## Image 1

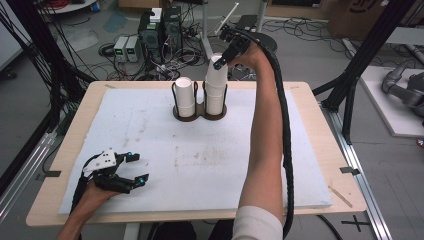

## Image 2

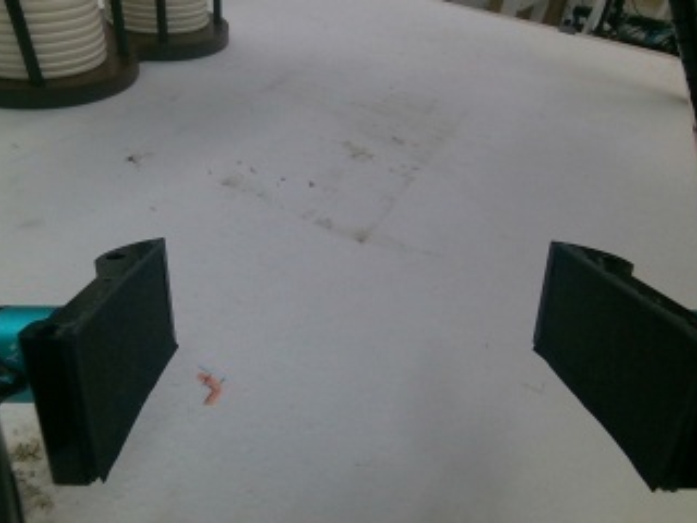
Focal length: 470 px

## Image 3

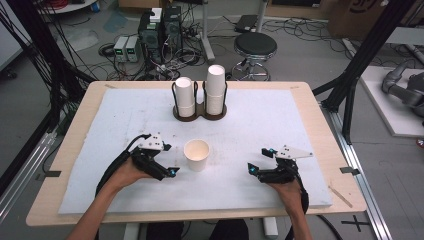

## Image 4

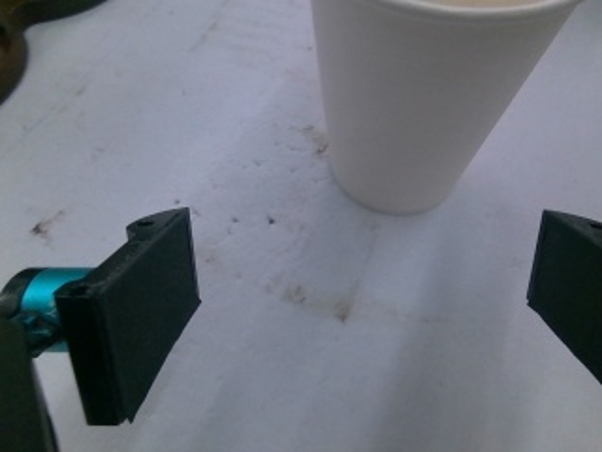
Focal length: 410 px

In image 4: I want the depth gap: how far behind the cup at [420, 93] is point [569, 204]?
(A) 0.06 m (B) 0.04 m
A

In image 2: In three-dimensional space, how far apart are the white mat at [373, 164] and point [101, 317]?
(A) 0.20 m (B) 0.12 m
A

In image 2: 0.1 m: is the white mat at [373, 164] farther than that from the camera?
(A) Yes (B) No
A

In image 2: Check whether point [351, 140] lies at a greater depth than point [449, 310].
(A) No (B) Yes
B

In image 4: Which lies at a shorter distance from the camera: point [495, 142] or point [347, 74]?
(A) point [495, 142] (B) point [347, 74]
B

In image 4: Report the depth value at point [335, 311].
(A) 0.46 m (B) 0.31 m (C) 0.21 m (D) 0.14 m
D

